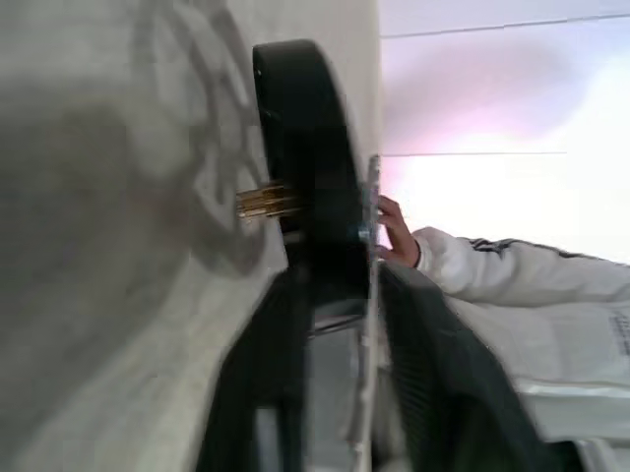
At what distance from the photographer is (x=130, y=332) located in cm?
7.6

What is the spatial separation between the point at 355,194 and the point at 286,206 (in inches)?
0.70

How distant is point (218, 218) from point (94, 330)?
0.044 metres

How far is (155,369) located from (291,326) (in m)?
0.033

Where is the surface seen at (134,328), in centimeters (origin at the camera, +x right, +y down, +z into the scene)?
(-3.6, 1.8, 7.7)

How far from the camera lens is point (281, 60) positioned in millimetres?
97

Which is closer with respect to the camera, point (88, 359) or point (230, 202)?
point (88, 359)

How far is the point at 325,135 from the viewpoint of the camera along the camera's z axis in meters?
0.092

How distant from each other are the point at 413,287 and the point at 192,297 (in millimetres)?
52

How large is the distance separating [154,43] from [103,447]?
80 mm

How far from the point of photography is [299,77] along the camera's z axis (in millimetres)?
95

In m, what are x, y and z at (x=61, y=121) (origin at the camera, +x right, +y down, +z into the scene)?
(-0.040, -0.019, 0.060)

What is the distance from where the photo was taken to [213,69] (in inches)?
4.08

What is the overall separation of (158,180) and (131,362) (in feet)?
0.123

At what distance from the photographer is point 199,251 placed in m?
0.096

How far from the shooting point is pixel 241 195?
0.114 meters

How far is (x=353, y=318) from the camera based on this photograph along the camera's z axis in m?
0.107

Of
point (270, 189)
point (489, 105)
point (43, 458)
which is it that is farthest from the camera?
point (489, 105)

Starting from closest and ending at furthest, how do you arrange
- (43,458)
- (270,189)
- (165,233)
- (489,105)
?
(43,458)
(165,233)
(270,189)
(489,105)

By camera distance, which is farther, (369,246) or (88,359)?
(369,246)

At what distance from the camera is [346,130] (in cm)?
9.3

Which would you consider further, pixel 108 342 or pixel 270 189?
pixel 270 189

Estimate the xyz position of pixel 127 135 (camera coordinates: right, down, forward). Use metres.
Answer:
(-0.036, -0.020, 0.074)
